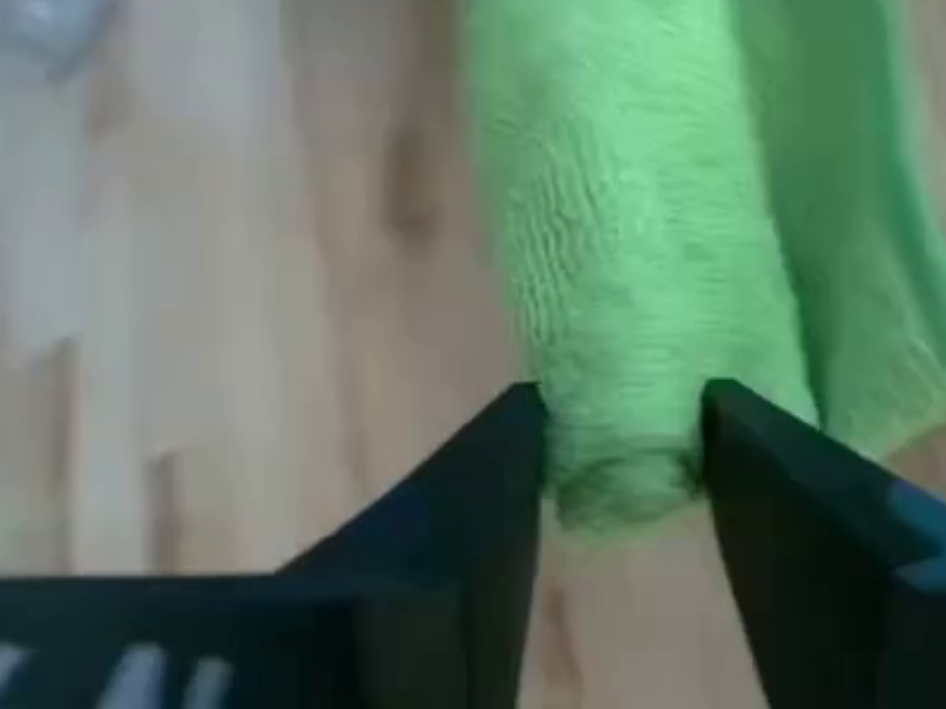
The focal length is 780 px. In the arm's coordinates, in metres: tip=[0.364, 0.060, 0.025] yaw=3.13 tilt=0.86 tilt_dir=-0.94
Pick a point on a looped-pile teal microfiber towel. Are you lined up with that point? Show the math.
Looped-pile teal microfiber towel: at (725, 251)
Going straight down, the gripper lands at: (625, 414)
Error right in the picture ≈ 0.014 m
Error up in the picture ≈ 0.023 m
Picture right, in the arm's axes = (cos(yaw), sin(yaw)) = (cos(3.13), sin(3.13)) = (-1.000, 0.012)
Picture up, in the arm's axes = (-sin(yaw), cos(yaw)) = (-0.012, -1.000)
Move = error right * picture right + error up * picture up = 0.014 * (-1.000, 0.012) + 0.023 * (-0.012, -1.000) = (-0.014, -0.023) m
Target = tip + move = (0.364, 0.060) + (-0.014, -0.023) = (0.350, 0.037) m
Distance to move = sqrt((-0.014)^2 + (-0.023)^2) = 0.027 m
Lined up (within 0.02 m)? 0.027 >= 0.02, so no
